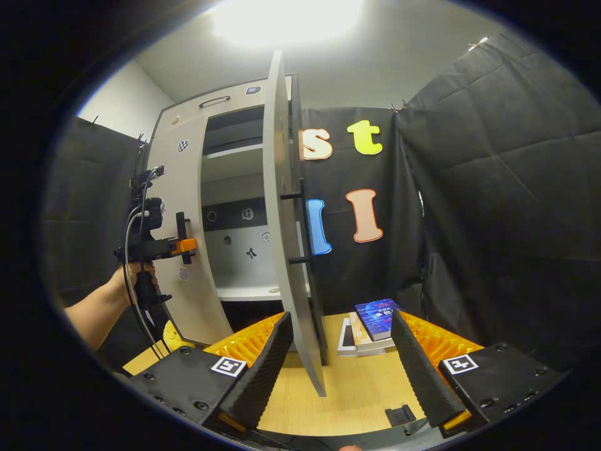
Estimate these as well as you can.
As far as I can tell, the spot at [407, 264] is 0.470 meters from the camera.
Of the spot at [313, 164] and the spot at [366, 355], the one farther from the camera is the spot at [313, 164].
In this image, the depth of the spot at [387, 222] is roughly 0.498 meters.
The distance of the spot at [176, 209] from the spot at [366, 355] is about 0.416 meters.
